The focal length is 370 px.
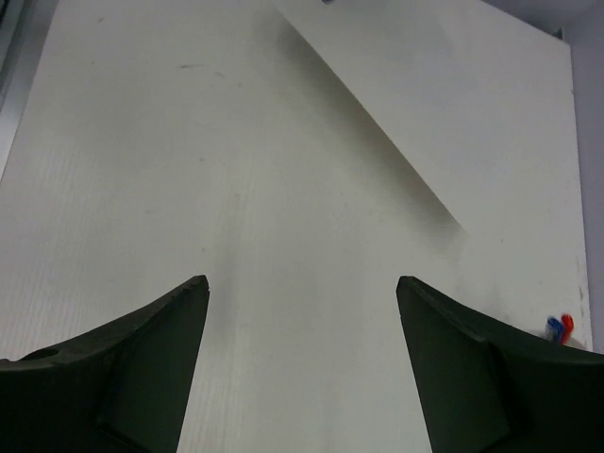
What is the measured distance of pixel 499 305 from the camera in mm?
454

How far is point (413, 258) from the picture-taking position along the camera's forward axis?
1.377ft

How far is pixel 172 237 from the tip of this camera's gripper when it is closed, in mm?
217

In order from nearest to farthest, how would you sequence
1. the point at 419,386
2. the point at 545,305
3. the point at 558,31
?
the point at 419,386 < the point at 545,305 < the point at 558,31

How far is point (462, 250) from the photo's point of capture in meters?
0.448

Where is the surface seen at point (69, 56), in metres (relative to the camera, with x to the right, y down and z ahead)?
(-0.212, -0.154, 0.327)

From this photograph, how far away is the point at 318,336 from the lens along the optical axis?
36.2cm

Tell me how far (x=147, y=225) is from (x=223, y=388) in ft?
0.516

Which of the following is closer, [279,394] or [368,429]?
[279,394]

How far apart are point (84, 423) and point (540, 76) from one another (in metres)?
0.698

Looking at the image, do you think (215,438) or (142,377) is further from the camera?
(215,438)

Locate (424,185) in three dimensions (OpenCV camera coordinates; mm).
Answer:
(141, -52, 444)

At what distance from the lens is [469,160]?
47.8cm

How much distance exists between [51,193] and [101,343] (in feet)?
0.916

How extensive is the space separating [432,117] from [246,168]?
0.255 m

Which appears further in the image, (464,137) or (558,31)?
(558,31)

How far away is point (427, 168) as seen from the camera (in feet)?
1.479

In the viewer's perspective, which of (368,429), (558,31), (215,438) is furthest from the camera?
(558,31)

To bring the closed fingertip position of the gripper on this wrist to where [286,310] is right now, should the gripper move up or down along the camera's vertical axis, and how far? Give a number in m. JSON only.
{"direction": "down", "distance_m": 0.054}

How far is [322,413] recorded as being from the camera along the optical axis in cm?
35.0

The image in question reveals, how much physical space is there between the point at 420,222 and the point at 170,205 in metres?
0.274

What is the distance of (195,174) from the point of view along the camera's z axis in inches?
13.71

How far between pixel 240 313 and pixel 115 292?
0.349 feet

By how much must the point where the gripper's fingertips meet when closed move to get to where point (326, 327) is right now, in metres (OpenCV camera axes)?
(0.021, 0.074, 0.218)

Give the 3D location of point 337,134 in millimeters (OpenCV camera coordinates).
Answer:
(34, -105, 414)

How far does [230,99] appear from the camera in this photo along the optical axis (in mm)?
376

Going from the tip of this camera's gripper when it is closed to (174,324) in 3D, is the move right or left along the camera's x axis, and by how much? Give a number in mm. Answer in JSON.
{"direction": "left", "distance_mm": 38}
